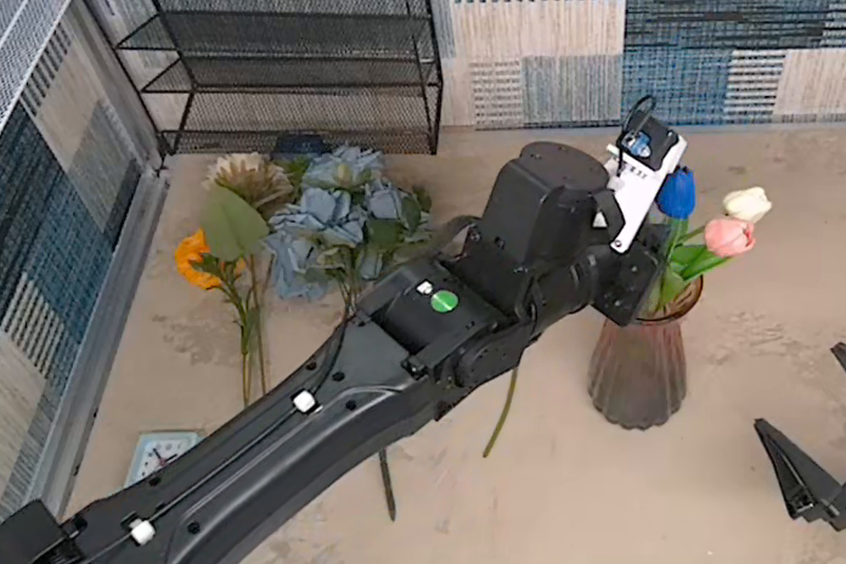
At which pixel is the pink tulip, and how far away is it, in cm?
(723, 237), 74.9 cm
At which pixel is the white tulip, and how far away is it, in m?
(748, 203), 0.839 m
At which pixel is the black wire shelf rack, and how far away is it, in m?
(232, 7), 1.123 m
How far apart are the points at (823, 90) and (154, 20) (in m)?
0.851
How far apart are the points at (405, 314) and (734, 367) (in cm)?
57.3
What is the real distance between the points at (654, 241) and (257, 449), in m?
0.316
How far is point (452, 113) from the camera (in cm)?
125.3
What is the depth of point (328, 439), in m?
0.475
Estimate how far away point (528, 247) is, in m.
0.539
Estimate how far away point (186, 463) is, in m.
0.457
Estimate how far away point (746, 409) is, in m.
0.976
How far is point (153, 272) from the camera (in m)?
1.098
